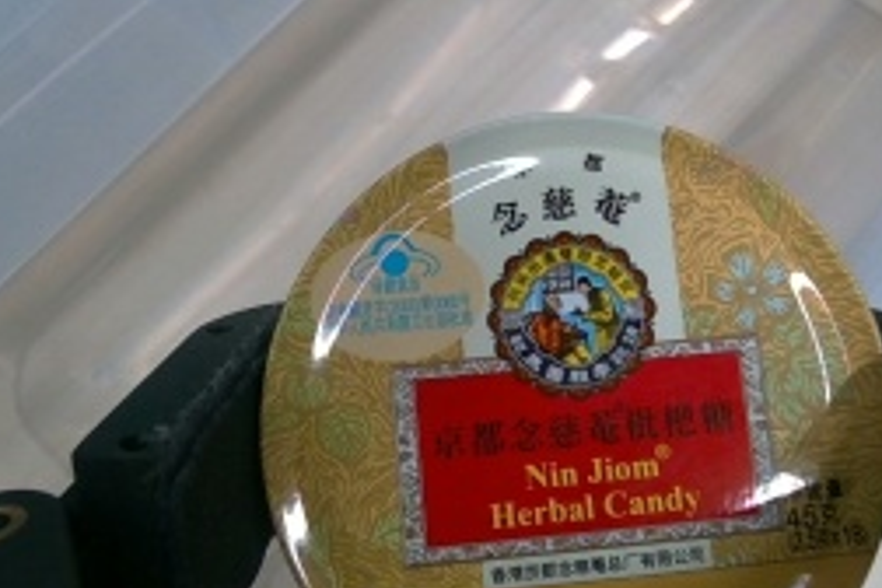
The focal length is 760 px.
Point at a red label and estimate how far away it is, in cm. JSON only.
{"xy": [544, 467], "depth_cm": 7.9}
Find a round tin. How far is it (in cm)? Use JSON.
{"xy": [575, 432], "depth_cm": 7.9}
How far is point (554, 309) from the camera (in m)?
0.081
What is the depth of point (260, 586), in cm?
22.9
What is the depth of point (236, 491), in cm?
8.0
